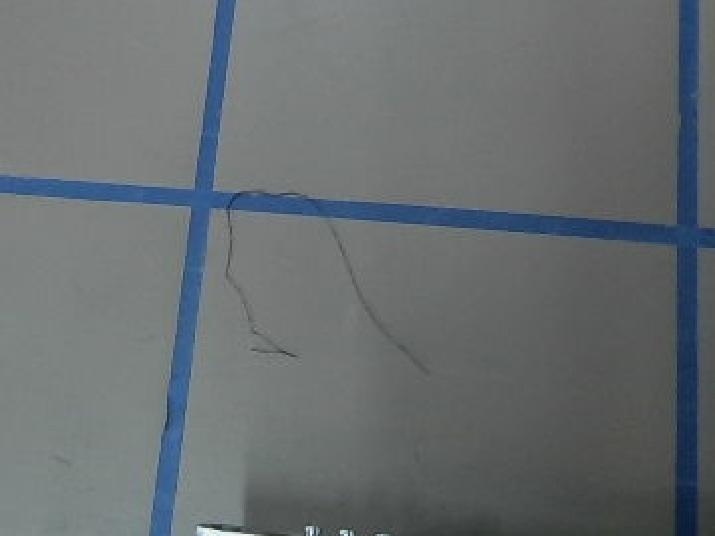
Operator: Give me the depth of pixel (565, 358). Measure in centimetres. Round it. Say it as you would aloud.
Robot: Forty-six centimetres
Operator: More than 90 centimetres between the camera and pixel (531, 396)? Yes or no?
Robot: No
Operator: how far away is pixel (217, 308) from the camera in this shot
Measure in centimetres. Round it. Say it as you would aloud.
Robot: Forty-six centimetres
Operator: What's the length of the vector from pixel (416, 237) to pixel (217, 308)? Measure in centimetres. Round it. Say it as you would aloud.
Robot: Eleven centimetres
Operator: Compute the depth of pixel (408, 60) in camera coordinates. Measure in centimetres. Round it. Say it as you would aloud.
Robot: Forty-nine centimetres
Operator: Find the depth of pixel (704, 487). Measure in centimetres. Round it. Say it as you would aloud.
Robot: Forty-five centimetres
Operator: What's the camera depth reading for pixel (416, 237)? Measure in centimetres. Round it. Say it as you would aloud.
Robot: Forty-seven centimetres
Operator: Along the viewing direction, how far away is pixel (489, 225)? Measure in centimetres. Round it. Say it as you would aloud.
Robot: Forty-seven centimetres
